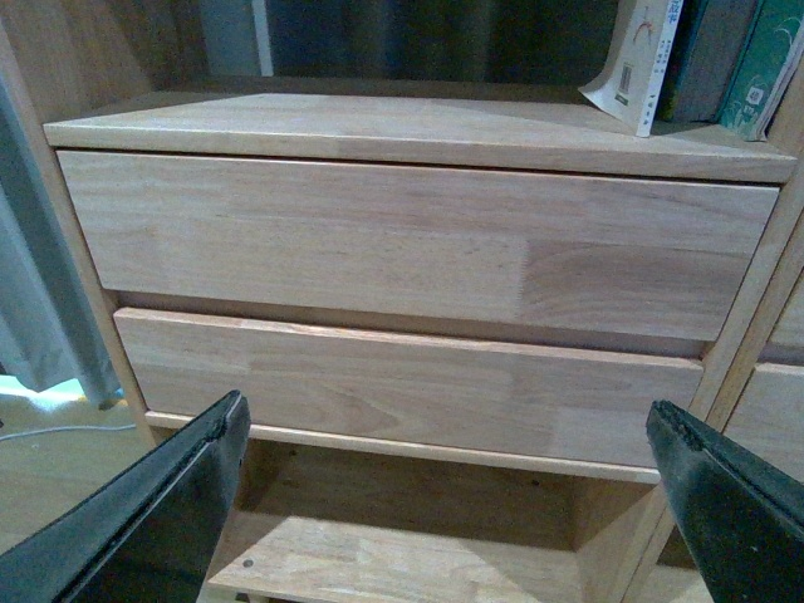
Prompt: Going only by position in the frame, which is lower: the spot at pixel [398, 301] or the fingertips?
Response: the fingertips

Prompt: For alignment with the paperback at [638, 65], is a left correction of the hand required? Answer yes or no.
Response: no

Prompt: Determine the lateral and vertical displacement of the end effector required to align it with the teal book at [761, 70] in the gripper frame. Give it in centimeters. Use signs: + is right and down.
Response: [+25.5, -3.8]

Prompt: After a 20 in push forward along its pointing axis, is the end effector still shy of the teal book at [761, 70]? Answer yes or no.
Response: no

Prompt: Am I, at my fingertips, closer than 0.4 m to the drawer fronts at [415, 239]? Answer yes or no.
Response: yes

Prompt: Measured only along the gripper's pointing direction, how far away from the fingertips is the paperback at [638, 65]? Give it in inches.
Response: 13.6

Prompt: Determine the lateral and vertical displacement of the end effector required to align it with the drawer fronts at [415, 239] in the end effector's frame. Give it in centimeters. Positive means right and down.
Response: [+0.2, +8.2]

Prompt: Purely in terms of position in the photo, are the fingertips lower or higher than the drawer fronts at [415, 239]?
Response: lower

